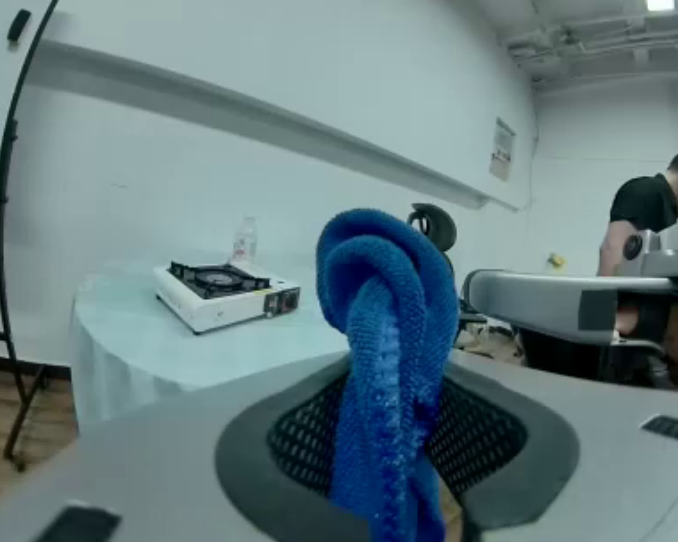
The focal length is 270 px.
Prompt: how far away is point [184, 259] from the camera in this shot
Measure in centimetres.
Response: 108cm

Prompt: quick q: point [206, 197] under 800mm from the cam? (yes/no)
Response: No

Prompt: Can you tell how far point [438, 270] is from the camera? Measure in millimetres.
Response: 86mm

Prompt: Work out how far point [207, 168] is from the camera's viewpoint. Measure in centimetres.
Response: 116cm

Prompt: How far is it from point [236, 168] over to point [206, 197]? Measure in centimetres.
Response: 20cm

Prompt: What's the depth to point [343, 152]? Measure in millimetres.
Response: 1466mm

